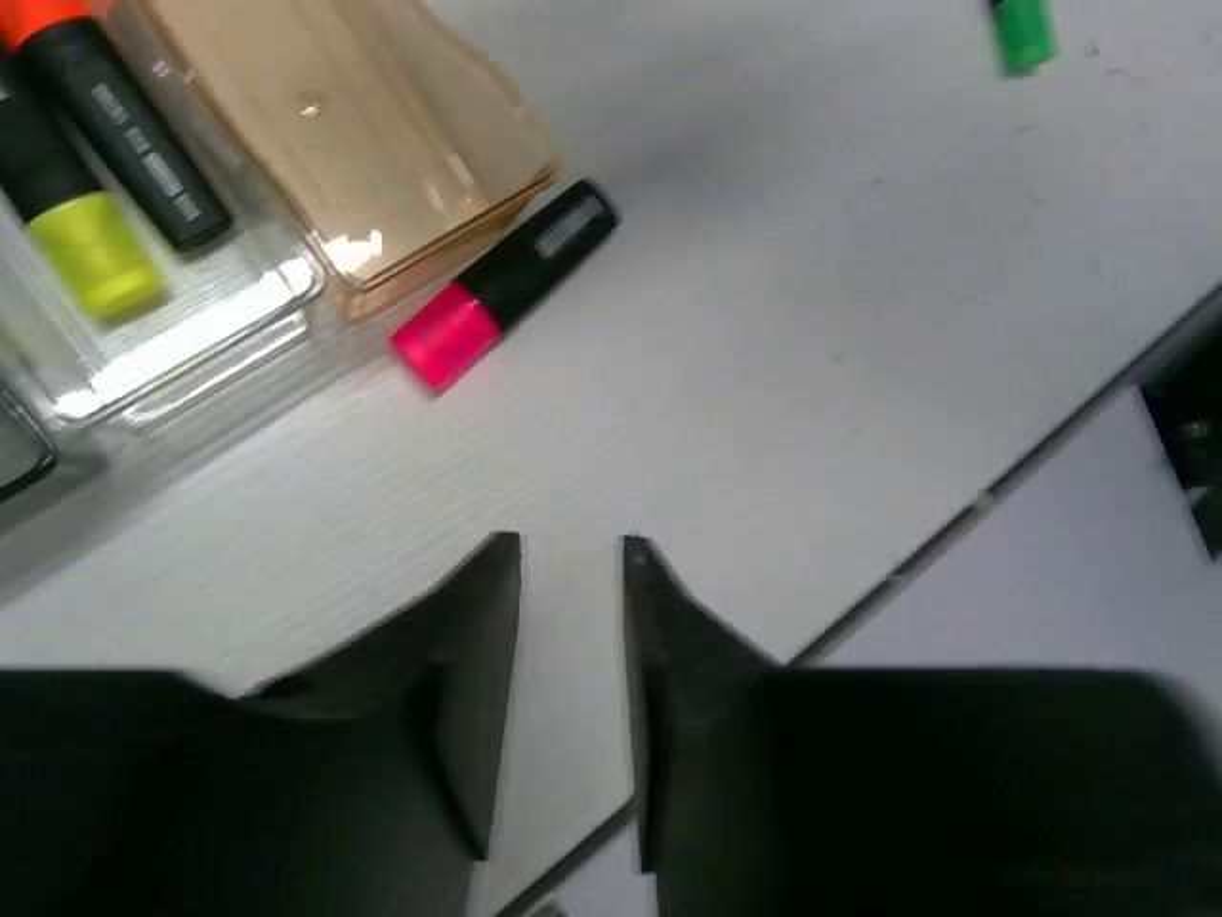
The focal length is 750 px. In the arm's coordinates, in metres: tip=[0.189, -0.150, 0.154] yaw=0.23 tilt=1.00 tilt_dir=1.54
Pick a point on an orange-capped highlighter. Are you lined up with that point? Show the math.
Orange-capped highlighter: pixel (65, 56)
Spot straight below the gripper: (445, 532)
Offset right in the picture ≈ -0.126 m
Offset up in the picture ≈ 0.151 m
Picture right, in the arm's axes = (cos(yaw), sin(yaw)) = (cos(0.23), sin(0.23)) = (0.974, 0.228)
Picture up, in the arm's axes = (-sin(yaw), cos(yaw)) = (-0.228, 0.974)
Move = offset right · picture right + offset up · picture up = -0.126 · (0.974, 0.228) + 0.151 · (-0.228, 0.974) = (-0.157, 0.118) m
Goal = tip + move = (0.189, -0.150) + (-0.157, 0.118) = (0.032, -0.032) m
Length of the move = √((-0.157)² + 0.118²) = 0.196 m
Lined up (within 0.02 m)? 0.196 ≥ 0.02, so no
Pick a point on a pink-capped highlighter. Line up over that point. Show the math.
Pink-capped highlighter: pixel (493, 295)
Spot straight below the gripper: (445, 532)
Offset right in the picture ≈ 0.013 m
Offset up in the picture ≈ 0.088 m
Picture right, in the arm's axes = (cos(yaw), sin(yaw)) = (cos(0.23), sin(0.23)) = (0.974, 0.228)
Picture up, in the arm's axes = (-sin(yaw), cos(yaw)) = (-0.228, 0.974)
Move = offset right · picture right + offset up · picture up = 0.013 · (0.974, 0.228) + 0.088 · (-0.228, 0.974) = (-0.007, 0.089) m
Goal = tip + move = (0.189, -0.150) + (-0.007, 0.089) = (0.182, -0.061) m
Length of the move = √((-0.007)² + 0.089²) = 0.089 m
Lined up before the move (within 0.02 m)? 0.089 ≥ 0.02, so no
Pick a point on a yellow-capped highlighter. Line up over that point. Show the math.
Yellow-capped highlighter: pixel (83, 234)
Spot straight below the gripper: (445, 532)
Offset right in the picture ≈ -0.119 m
Offset up in the picture ≈ 0.096 m
Picture right, in the arm's axes = (cos(yaw), sin(yaw)) = (cos(0.23), sin(0.23)) = (0.974, 0.228)
Picture up, in the arm's axes = (-sin(yaw), cos(yaw)) = (-0.228, 0.974)
Move = offset right · picture right + offset up · picture up = -0.119 · (0.974, 0.228) + 0.096 · (-0.228, 0.974) = (-0.138, 0.066) m
Goal = tip + move = (0.189, -0.150) + (-0.138, 0.066) = (0.051, -0.084) m
Length of the move = √((-0.138)² + 0.066²) = 0.153 m
Lined up before the move (within 0.02 m)? 0.153 ≥ 0.02, so no
